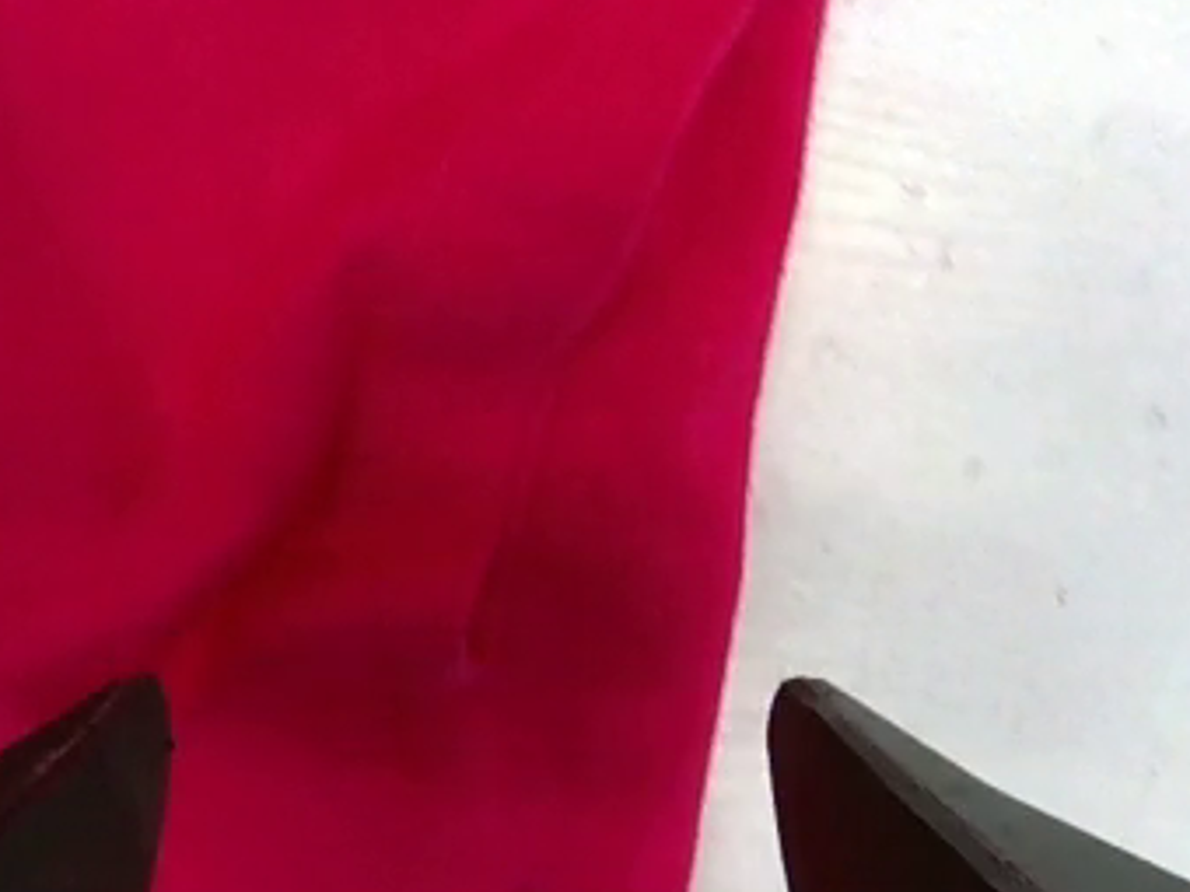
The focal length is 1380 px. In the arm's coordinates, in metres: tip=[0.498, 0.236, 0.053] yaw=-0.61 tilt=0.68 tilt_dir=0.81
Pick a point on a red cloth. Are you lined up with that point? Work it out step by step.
Red cloth: at (12, 194)
Going straight down, the gripper lands at: (443, 642)
Offset right in the image ≈ -0.050 m
Offset up in the image ≈ 0.055 m
Image right, in the arm's axes = (cos(yaw), sin(yaw)) = (cos(-0.61), sin(-0.61)) = (0.820, -0.573)
Image up, in the arm's axes = (-sin(yaw), cos(yaw)) = (0.573, 0.820)
Move = offset right * image right + offset up * image up = -0.050 * (0.820, -0.573) + 0.055 * (0.573, 0.820) = (-0.009, 0.074) m
New position = tip + move = (0.498, 0.236) + (-0.009, 0.074) = (0.489, 0.310) m
Distance to move = sqrt((-0.009)^2 + 0.074^2) = 0.075 m
Lined up (within 0.02 m)? 0.075 >= 0.02, so no
